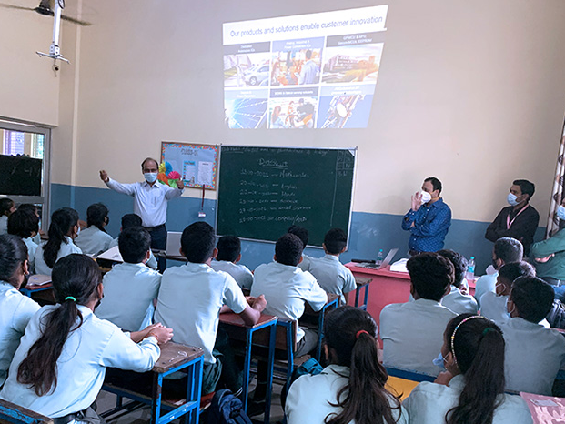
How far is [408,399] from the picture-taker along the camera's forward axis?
140 centimetres

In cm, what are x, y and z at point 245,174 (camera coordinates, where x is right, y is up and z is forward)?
(-46, 46, 577)

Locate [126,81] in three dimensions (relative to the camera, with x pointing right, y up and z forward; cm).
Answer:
(-215, 181, 650)

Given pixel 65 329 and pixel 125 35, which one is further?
pixel 125 35

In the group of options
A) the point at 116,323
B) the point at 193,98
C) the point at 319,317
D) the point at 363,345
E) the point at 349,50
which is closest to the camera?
the point at 363,345

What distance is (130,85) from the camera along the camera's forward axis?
6472 millimetres

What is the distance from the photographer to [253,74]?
568 cm

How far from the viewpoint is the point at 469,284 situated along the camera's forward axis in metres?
3.78

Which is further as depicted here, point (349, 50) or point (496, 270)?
point (349, 50)

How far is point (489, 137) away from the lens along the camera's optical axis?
4.61 m

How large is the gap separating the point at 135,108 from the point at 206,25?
1.51 m

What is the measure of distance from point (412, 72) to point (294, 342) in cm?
349

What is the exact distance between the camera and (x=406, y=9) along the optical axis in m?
4.89

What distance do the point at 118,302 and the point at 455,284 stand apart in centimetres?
194

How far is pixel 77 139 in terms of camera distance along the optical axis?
686 cm

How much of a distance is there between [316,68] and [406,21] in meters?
1.07

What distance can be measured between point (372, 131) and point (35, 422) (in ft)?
14.7

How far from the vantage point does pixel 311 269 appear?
3.34 meters

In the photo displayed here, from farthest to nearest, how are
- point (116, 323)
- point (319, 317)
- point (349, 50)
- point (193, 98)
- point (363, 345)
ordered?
point (193, 98)
point (349, 50)
point (319, 317)
point (116, 323)
point (363, 345)

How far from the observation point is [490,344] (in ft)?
4.40

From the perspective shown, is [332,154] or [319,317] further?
[332,154]

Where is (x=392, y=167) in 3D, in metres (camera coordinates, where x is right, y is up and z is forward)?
(1.18, 0.47, 5.03)

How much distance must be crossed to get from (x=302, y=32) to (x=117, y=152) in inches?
121
